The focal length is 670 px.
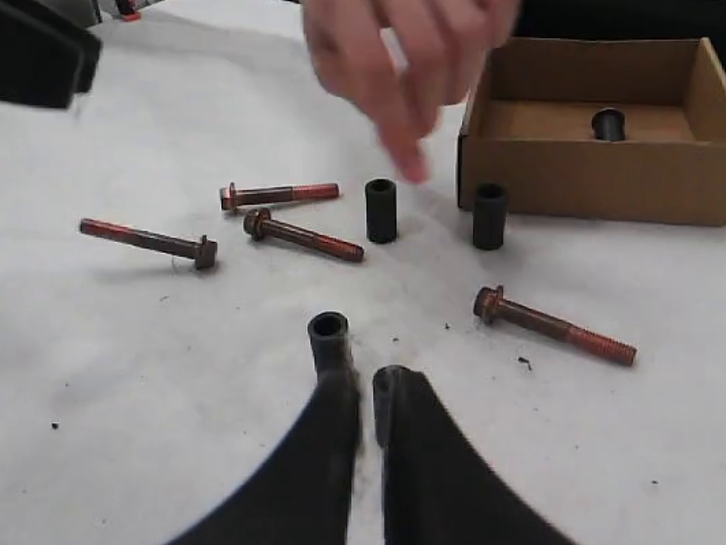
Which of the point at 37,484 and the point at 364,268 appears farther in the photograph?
the point at 364,268

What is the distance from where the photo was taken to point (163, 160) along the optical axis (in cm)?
45.8

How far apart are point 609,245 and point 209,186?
0.806 feet

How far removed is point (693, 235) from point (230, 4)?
54.5 cm

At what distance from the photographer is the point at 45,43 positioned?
0.201 meters

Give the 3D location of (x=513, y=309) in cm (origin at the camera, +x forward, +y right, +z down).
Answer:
(31.3, 7.1, 1.7)

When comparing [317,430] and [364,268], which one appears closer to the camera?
[317,430]

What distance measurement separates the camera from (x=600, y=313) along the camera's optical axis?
1.042 ft

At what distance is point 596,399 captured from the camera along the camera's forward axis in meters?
0.279

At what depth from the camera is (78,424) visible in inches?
11.31

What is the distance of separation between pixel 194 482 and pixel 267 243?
0.498 feet

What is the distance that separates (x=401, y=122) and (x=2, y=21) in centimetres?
14.8

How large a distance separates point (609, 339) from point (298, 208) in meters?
0.195

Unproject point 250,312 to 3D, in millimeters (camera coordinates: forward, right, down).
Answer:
(334, -56, 20)

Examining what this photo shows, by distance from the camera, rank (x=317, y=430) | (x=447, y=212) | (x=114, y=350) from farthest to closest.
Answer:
(x=447, y=212) → (x=114, y=350) → (x=317, y=430)

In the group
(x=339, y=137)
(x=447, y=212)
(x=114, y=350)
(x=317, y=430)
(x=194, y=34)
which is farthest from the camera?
(x=194, y=34)

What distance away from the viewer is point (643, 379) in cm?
28.6

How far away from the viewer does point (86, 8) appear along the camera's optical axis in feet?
2.280

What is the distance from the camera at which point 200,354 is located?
1.030 ft

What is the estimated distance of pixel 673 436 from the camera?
10.39 inches

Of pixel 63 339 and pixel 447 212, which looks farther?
pixel 447 212

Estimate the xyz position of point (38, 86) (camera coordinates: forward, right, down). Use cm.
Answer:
(20.5, -10.0, -5.8)

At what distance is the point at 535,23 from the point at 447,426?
1.873 feet
